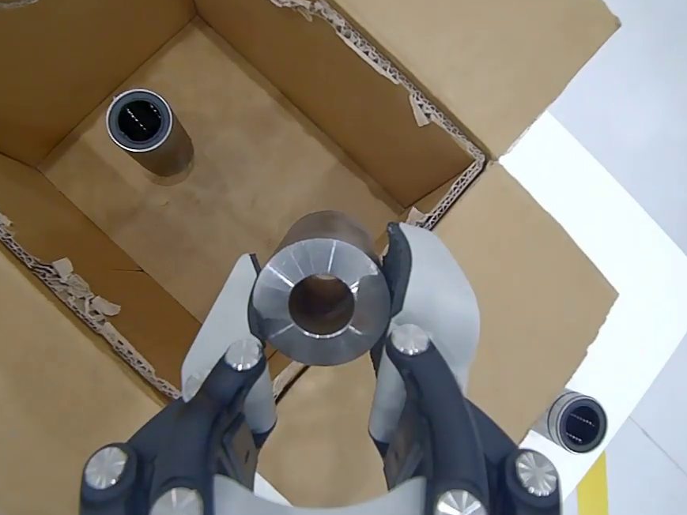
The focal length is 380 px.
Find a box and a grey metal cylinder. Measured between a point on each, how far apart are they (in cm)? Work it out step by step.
Box: pixel (350, 34), depth ≈ 23.0 cm
Grey metal cylinder: pixel (143, 124), depth ≈ 31.5 cm
Gap across the image ≈ 17.3 cm
Depth gap = 31.5 − 23.0 = 8.5 cm
Total distance = √(gap across the image² + depth gap²) = √(17.3² + 8.5²) = 19.3 cm
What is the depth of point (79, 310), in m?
0.205
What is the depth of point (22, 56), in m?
0.258
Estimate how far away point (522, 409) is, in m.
0.219
